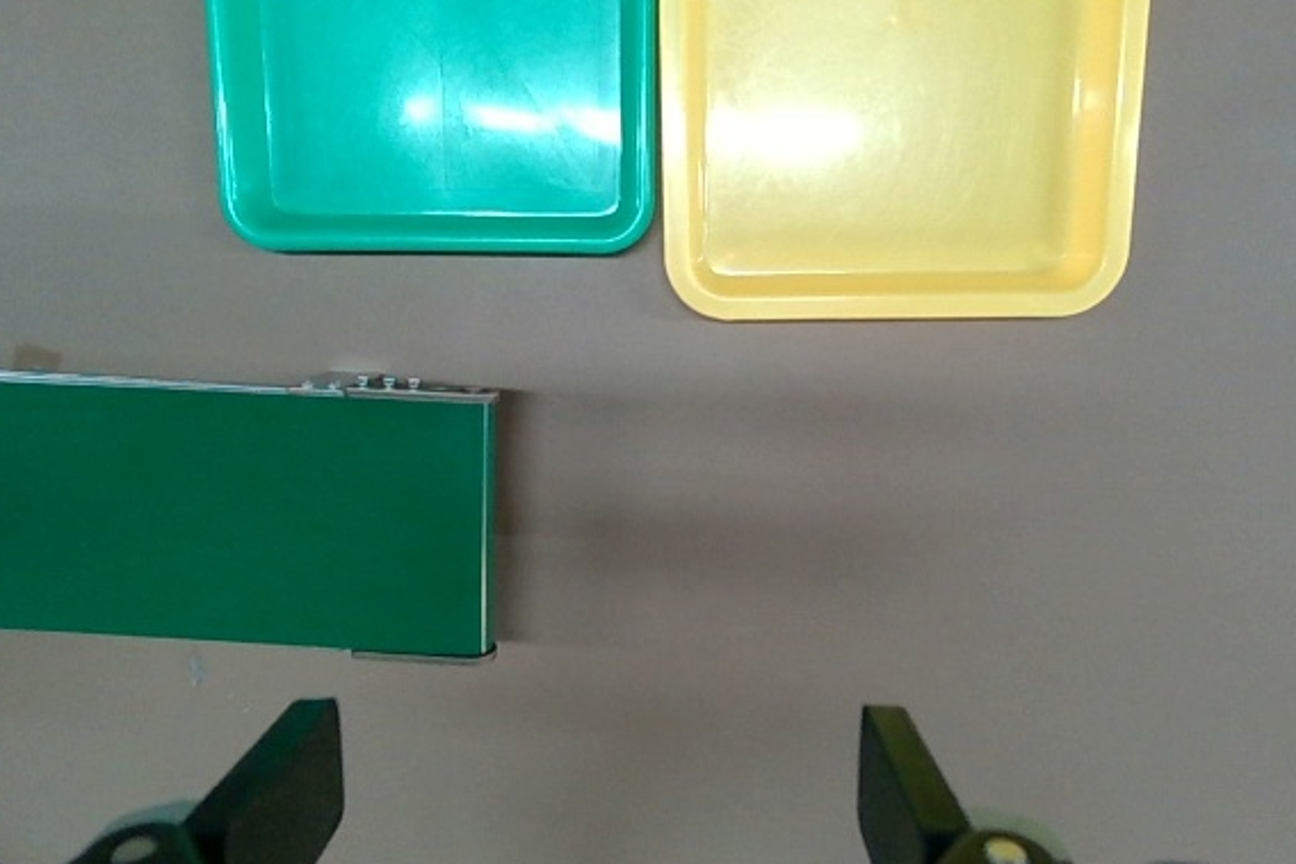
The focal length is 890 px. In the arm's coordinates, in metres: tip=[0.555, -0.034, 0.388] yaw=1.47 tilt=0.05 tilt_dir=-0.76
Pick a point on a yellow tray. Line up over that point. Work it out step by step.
Yellow tray: pixel (900, 85)
Where the gripper would land: (663, 405)
Offset right in the picture ≈ 0.139 m
Offset up in the picture ≈ 0.188 m
Picture right, in the arm's axes = (cos(yaw), sin(yaw)) = (cos(1.47), sin(1.47)) = (0.101, 0.995)
Picture up, in the arm's axes = (-sin(yaw), cos(yaw)) = (-0.995, 0.101)
Move = offset right * picture right + offset up * picture up = 0.139 * (0.101, 0.995) + 0.188 * (-0.995, 0.101) = (-0.173, 0.157) m
Goal = tip + move = (0.555, -0.034) + (-0.173, 0.157) = (0.382, 0.123) m
Distance to move = sqrt((-0.173)^2 + 0.157^2) = 0.234 m
Lined up already (within 0.02 m)? 0.234 >= 0.02, so no
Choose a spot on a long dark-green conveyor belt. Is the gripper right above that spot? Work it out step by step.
Long dark-green conveyor belt: pixel (206, 504)
Where the gripper would land: (663, 405)
Offset right in the picture ≈ -0.258 m
Offset up in the picture ≈ -0.045 m
Picture right, in the arm's axes = (cos(yaw), sin(yaw)) = (cos(1.47), sin(1.47)) = (0.101, 0.995)
Picture up, in the arm's axes = (-sin(yaw), cos(yaw)) = (-0.995, 0.101)
Move = offset right * picture right + offset up * picture up = -0.258 * (0.101, 0.995) + (-0.045) * (-0.995, 0.101) = (0.019, -0.261) m
Goal = tip + move = (0.555, -0.034) + (0.019, -0.261) = (0.574, -0.295) m
Distance to move = sqrt(0.019^2 + (-0.261)^2) = 0.262 m
Lined up (within 0.02 m)? 0.262 >= 0.02, so no
